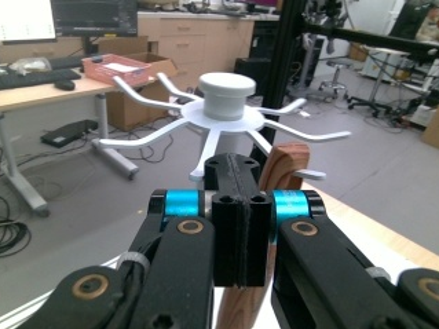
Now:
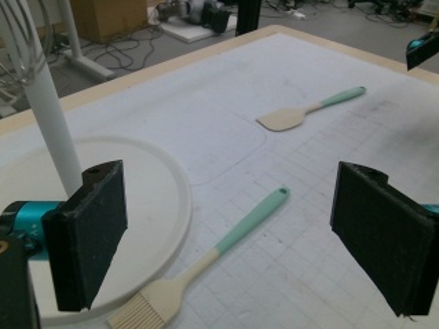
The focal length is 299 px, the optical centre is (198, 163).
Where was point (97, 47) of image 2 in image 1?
[120, 135]
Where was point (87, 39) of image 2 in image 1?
[112, 125]
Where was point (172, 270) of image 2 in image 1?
out of view
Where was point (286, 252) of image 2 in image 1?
out of view
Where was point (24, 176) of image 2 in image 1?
out of view
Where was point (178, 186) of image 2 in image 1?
out of view
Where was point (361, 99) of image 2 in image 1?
hidden
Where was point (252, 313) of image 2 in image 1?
out of view
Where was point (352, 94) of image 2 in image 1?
hidden
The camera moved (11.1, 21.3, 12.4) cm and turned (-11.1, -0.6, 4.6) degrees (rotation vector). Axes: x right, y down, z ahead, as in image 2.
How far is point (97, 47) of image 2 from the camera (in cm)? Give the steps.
Match in image 1: (120, 135)
Lens distortion: small
Without the rotation = (120, 135) rotated by (11.1, 0.6, -4.6) degrees = (116, 82)
Disparity in y = 82 - 47 = 35 px
Pixels from centre = 82 - 163 = -81 px
Depth = (focal length · move down - pixels from centre · move ahead) / disparity = (299 · 21.3 - (-81) · 12.4) / 35 = (6368.7 - (-1004.4)) / 35 = 7373.1 / 35 = 210.7 cm
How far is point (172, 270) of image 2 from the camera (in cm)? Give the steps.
Match in image 1: out of view, so can't triangulate
Depth ≈ 24.3 cm
